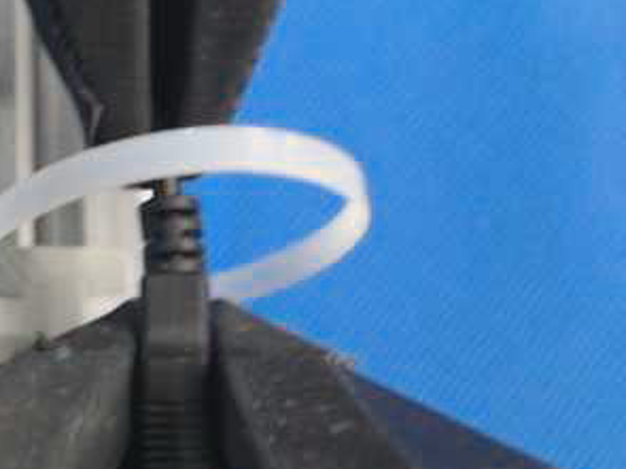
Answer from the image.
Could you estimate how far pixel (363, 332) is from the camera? 211 millimeters
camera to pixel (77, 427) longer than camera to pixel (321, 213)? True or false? false
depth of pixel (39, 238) 166 millimeters
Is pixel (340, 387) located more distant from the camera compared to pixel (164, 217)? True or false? false
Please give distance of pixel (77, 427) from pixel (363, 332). 117 millimeters
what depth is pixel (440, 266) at 218 millimeters
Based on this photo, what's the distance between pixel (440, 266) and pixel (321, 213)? 21 millimeters
